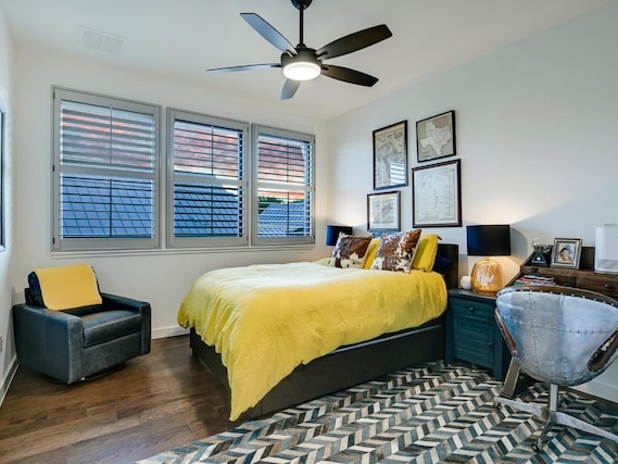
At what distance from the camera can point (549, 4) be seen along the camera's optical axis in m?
2.55

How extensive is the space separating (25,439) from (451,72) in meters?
4.48

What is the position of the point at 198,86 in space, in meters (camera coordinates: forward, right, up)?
(4.08, -1.29, 1.70)

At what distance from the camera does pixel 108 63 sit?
3.54 meters

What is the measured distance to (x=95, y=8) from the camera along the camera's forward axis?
2624 millimetres

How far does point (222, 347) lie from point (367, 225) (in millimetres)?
2853

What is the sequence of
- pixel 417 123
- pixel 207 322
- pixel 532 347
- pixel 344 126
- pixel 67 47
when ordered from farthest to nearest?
pixel 344 126 > pixel 417 123 > pixel 67 47 > pixel 207 322 > pixel 532 347

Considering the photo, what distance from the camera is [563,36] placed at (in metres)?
2.77

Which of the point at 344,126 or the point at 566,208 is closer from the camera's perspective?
the point at 566,208

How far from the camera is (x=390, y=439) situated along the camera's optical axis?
1993mm

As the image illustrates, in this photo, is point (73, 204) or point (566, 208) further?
point (73, 204)

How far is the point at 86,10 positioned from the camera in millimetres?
2652

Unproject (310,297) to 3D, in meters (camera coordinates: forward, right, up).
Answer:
(2.37, 0.01, -0.44)

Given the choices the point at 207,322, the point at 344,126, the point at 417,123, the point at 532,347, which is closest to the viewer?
the point at 532,347

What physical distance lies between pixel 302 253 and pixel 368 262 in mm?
1582

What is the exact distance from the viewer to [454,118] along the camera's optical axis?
11.7 ft

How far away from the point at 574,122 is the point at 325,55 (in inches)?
79.1

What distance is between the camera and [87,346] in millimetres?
2653

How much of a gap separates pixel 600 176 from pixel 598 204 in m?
0.21

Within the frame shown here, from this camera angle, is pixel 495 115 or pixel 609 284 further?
pixel 495 115

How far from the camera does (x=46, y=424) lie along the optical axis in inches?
84.4

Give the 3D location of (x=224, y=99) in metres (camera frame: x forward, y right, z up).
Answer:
(4.33, -1.05, 1.64)

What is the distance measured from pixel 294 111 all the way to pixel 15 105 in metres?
3.05
